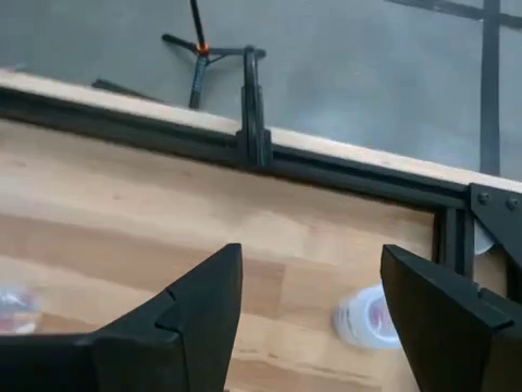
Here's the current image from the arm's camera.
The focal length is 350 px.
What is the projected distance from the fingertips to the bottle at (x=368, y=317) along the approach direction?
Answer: 5.1 centimetres
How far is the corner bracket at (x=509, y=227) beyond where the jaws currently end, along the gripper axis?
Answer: 11.7 centimetres
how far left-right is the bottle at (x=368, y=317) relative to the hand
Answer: Right 3.3 centimetres
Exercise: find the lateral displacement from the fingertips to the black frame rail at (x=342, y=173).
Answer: Right 3.2 centimetres
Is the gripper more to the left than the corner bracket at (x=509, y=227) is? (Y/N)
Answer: Y
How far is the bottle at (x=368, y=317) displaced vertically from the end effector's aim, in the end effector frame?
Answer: Down 6.5 centimetres
